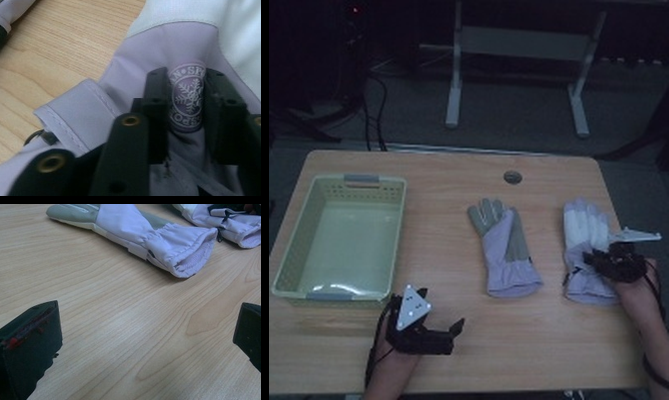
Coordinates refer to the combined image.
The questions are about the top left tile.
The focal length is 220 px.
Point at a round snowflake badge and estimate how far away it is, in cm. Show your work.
Position in the image: (188, 96)
Edge pixels: (187, 64), (187, 133)
Span in the image = 133 − 64 = 69 px
True span ≈ 2.9 cm
Distance from the camera = focal length × true span ÷ span in the image = 220 × 2.9 ÷ 69 = 9.2 cm
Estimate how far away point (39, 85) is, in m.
0.138
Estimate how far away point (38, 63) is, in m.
0.147
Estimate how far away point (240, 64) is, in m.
0.104
